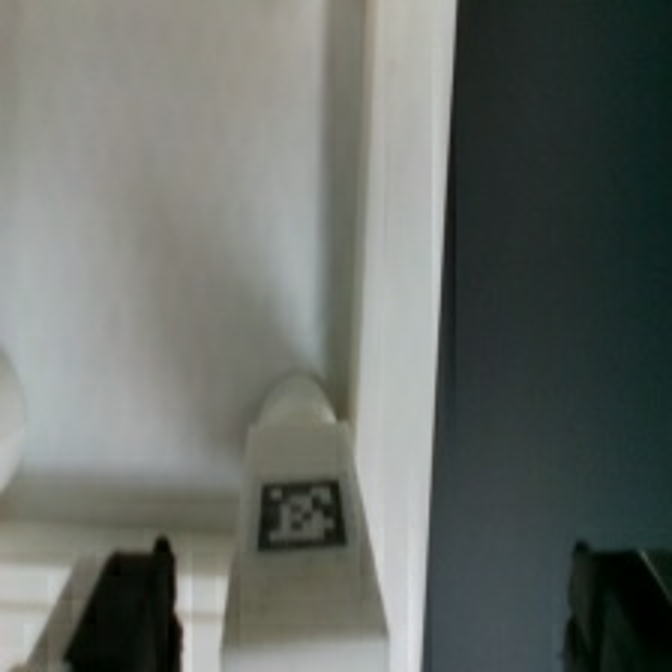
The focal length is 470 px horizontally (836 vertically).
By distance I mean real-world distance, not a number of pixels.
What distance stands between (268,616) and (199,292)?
0.101m

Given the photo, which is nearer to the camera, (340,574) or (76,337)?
(340,574)

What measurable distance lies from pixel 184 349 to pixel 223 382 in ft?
0.052

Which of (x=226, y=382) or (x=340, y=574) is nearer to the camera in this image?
(x=340, y=574)

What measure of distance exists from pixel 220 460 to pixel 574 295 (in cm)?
14.9

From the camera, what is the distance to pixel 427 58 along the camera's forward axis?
15.7cm

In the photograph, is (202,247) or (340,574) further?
(202,247)

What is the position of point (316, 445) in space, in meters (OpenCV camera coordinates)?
(-0.007, 0.019, 0.136)

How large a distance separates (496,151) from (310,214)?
3.03 inches

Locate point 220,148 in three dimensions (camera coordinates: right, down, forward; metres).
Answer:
(-0.044, -0.038, 0.175)

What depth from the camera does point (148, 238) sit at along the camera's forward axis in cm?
17.3

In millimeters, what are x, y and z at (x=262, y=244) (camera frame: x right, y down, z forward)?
(-30, -18, 179)

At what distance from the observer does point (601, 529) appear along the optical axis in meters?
0.205

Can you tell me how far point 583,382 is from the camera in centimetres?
20.1

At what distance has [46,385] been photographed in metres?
0.171

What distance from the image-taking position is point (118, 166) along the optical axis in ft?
0.561

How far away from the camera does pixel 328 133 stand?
0.180 metres

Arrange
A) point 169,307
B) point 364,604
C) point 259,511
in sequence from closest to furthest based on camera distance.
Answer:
point 364,604 → point 259,511 → point 169,307

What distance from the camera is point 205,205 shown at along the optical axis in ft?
0.575

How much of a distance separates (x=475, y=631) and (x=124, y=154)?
0.173 m

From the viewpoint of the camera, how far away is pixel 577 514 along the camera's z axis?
0.204m

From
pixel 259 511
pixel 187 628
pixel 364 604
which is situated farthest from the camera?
pixel 187 628
